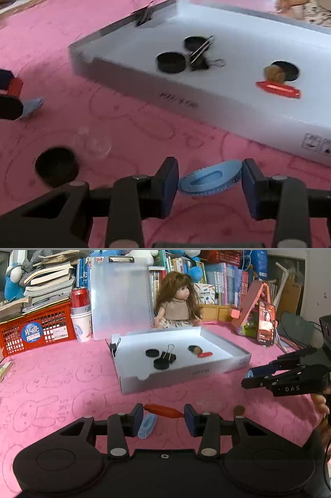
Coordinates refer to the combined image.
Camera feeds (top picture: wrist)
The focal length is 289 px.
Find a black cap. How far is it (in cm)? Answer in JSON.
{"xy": [56, 166], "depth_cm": 18.5}
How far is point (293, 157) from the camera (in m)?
0.21
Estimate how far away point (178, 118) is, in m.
0.25
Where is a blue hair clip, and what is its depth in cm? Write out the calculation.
Position in the image: (210, 180)
Edges: (207, 166), (216, 193)
Size in the image = √((216 - 207)² + (193 - 166)²) = 28 px
True size ≈ 1.5 cm
Depth = focal length × true size / size in the image = 289 × 1.5 / 28 = 15.5 cm
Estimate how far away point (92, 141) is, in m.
0.22
